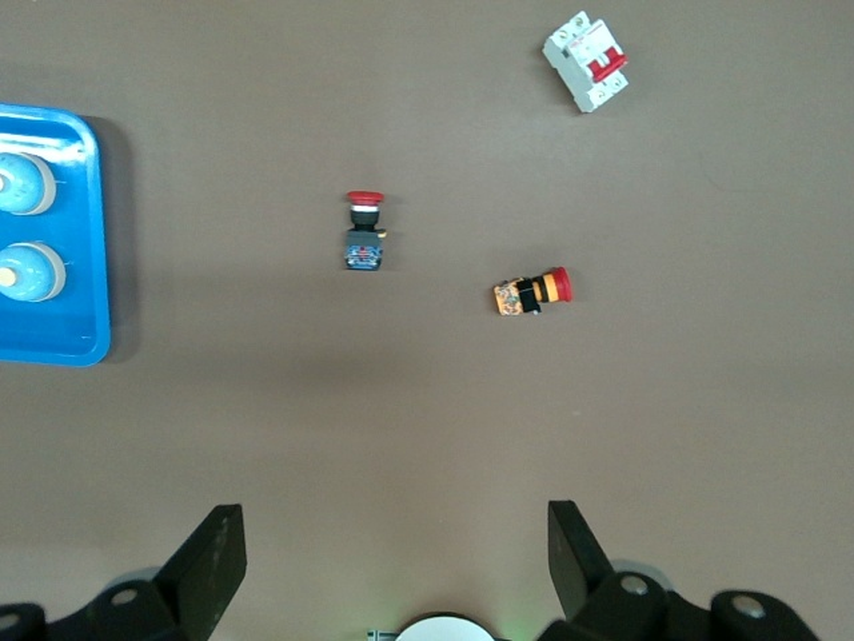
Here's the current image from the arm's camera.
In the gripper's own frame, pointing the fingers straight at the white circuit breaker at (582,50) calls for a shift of 6 inches right and 10 inches up.
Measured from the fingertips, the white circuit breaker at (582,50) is 17 inches away.
